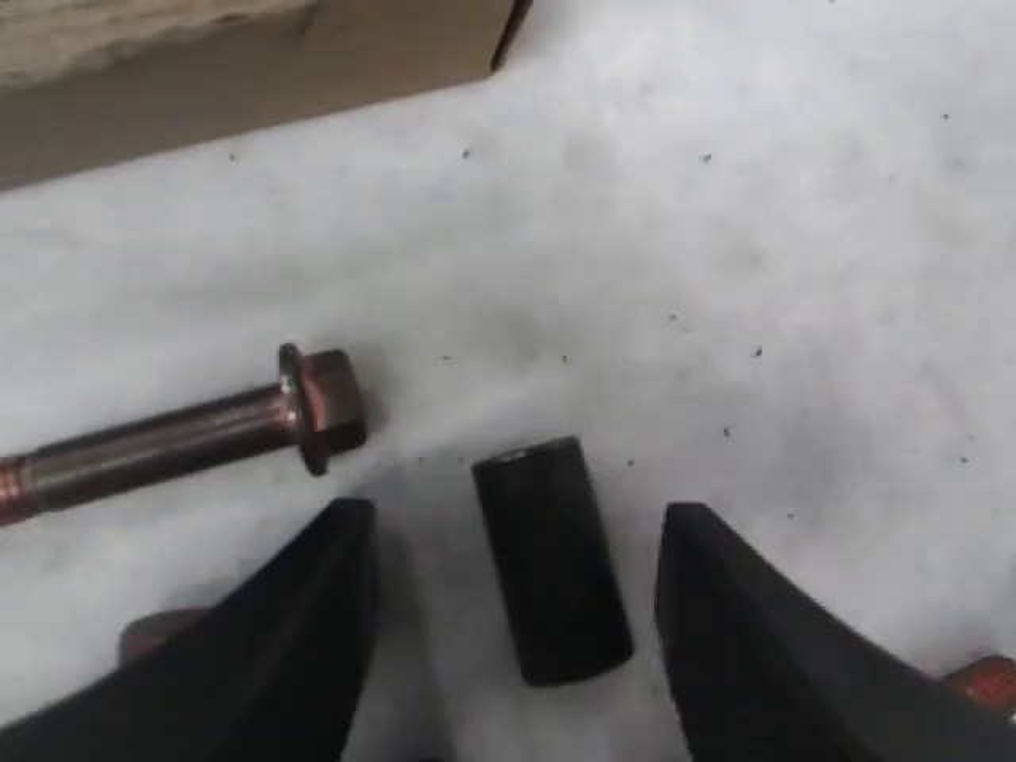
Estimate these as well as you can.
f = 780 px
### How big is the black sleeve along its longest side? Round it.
It's about 0.04 metres long.

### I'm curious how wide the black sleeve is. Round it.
About 0.02 metres, judging by the image.

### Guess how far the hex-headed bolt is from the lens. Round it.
The hex-headed bolt sits about 0.12 metres away.

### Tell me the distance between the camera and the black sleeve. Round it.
Estimated at 0.13 metres.

